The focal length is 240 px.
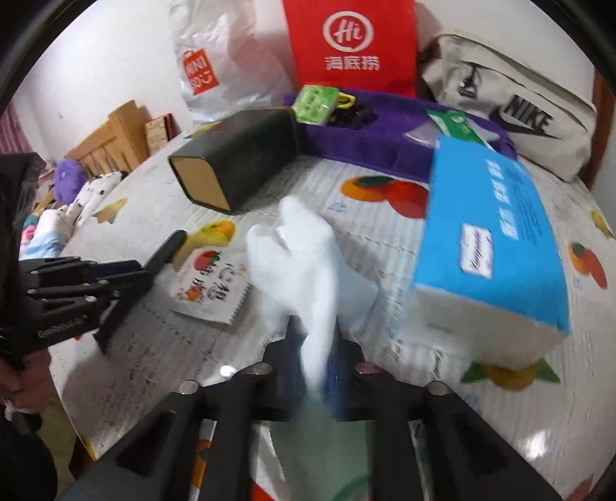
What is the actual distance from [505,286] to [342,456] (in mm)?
104

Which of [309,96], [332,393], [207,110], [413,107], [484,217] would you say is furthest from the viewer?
[207,110]

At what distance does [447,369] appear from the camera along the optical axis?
10.5 cm

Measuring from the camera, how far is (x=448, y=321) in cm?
8.9

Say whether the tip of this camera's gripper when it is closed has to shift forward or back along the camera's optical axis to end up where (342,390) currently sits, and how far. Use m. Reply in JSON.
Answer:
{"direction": "back", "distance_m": 0.058}

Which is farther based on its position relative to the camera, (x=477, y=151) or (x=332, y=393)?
(x=477, y=151)

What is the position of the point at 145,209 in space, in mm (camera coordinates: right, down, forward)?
(-215, -67, 245)

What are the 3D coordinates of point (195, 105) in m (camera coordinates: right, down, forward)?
(-0.263, -0.349, 0.397)

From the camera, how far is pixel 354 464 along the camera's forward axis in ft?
0.269

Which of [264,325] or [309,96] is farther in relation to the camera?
[309,96]

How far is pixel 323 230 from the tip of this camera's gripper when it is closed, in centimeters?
5.6

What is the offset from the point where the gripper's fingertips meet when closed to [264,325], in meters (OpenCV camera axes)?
(-0.030, 0.001, 0.007)

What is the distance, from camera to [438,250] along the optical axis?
8.8cm

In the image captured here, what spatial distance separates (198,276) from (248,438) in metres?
0.131

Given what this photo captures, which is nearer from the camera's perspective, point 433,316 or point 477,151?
point 433,316

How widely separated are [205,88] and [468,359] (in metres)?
0.549

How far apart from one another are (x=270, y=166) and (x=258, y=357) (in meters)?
0.179

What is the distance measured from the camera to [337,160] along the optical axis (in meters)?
0.243

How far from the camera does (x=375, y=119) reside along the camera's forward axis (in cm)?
30.0

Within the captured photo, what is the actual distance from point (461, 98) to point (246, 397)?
44.1cm

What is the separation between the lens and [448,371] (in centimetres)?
10.4

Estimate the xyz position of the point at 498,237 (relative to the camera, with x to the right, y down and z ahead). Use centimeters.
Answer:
(8.5, -1.1, 8.4)

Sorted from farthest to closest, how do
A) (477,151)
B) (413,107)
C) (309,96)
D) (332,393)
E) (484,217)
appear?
(413,107) → (309,96) → (477,151) → (484,217) → (332,393)

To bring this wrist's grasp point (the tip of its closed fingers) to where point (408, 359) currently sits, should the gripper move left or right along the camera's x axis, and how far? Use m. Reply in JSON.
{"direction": "right", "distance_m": 0.051}

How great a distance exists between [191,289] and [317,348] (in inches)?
4.02

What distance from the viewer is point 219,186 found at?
0.180 m

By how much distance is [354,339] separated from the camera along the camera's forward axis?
12.5cm
